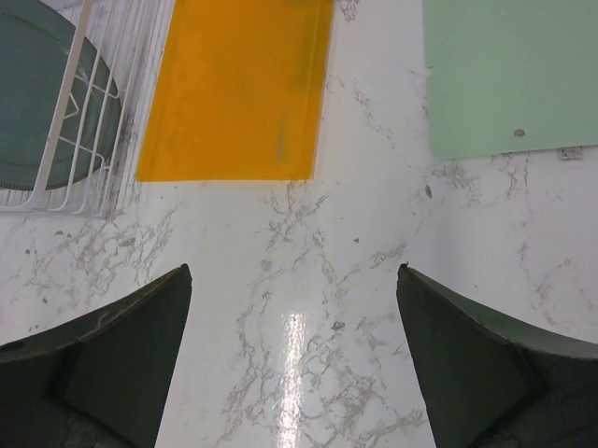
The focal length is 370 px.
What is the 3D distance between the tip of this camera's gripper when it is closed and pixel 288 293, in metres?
0.221

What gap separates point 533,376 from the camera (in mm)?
64

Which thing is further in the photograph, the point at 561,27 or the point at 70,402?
the point at 561,27

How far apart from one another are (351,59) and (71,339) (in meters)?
0.399

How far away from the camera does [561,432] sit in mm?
61

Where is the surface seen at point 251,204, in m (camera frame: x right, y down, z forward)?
(-0.050, -0.022, 0.403)

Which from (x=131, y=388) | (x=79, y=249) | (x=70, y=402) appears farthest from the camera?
(x=79, y=249)

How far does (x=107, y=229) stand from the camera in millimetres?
470

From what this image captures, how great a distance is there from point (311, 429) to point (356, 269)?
15.0 cm

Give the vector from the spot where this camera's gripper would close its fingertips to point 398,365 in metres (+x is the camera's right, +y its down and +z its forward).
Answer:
(0.090, 0.101, 0.166)

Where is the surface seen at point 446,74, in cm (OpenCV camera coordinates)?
(14.7, -14.9, 35.8)

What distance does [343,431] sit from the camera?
31.8 cm

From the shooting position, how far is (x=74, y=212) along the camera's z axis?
48.9 centimetres

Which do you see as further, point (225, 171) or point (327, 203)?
point (225, 171)

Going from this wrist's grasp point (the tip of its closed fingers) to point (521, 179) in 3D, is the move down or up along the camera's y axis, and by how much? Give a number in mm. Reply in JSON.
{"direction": "up", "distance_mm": 60}

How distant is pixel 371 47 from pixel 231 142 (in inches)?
7.43

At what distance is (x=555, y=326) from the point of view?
282 millimetres

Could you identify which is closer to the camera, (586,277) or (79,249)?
(586,277)

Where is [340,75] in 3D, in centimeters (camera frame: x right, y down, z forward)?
(4.8, -16.5, 40.2)

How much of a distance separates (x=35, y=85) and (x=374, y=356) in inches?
21.40

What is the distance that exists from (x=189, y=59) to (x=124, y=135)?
0.448 ft

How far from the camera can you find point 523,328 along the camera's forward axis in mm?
84

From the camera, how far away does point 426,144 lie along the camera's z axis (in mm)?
351

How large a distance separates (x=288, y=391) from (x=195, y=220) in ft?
0.694

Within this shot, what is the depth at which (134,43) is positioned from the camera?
53.8 centimetres

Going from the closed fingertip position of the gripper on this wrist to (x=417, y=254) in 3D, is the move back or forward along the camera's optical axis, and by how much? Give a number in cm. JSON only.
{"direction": "forward", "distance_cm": 18.1}

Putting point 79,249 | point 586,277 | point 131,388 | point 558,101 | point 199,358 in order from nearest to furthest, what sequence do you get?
point 131,388 → point 586,277 → point 558,101 → point 199,358 → point 79,249
